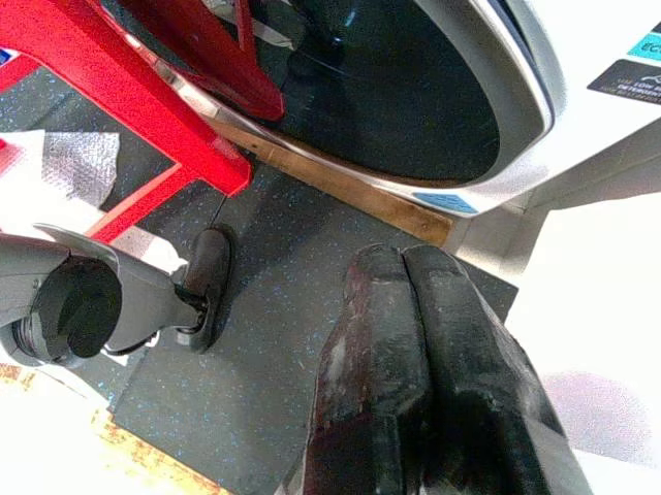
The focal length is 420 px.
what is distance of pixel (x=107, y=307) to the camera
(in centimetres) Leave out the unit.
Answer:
32
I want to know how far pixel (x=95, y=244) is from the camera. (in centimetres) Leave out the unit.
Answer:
36
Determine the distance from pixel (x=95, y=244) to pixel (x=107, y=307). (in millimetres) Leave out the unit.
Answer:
71
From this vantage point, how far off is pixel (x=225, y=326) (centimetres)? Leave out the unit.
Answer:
67
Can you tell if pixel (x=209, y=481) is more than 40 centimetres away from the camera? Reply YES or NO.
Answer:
YES
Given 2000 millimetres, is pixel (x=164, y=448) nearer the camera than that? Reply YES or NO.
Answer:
YES
